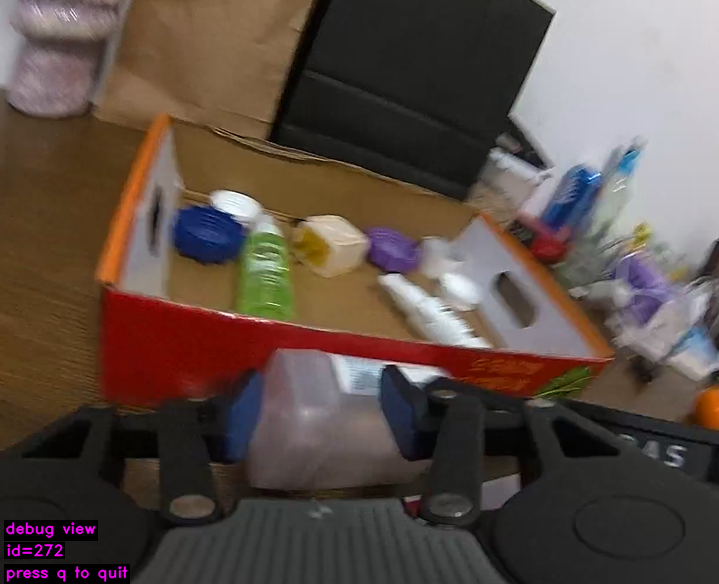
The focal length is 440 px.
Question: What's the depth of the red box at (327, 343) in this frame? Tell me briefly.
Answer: 18.1 cm from the camera.

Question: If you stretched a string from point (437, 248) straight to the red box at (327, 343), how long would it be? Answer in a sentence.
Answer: It's about 29.2 cm.

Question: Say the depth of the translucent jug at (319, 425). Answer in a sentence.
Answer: It's about 14.8 cm away.

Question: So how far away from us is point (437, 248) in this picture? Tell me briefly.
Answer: 45.0 cm from the camera.

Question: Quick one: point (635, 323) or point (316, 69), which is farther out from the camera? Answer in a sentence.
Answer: That's point (635, 323).

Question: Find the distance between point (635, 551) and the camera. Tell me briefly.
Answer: About 4.5 cm.

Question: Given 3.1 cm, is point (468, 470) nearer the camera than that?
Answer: no

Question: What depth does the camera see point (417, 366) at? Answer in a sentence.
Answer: It's roughly 20.7 cm from the lens.

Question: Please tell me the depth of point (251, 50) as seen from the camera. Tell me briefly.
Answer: About 41.5 cm from the camera.

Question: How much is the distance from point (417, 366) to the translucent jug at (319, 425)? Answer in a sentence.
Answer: I'd say 7.3 cm.

